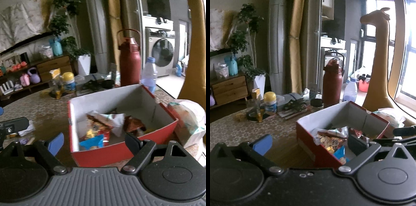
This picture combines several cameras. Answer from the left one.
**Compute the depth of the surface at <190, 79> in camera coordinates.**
Roughly 58.1 centimeters

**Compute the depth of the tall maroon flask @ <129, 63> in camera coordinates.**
Roughly 46.6 centimeters

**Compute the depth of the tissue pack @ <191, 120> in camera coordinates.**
Roughly 28.2 centimeters

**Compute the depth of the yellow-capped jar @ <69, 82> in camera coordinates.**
Roughly 57.9 centimeters

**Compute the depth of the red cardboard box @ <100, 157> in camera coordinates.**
Roughly 25.1 centimeters

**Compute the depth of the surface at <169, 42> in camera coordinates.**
Roughly 149.8 centimeters

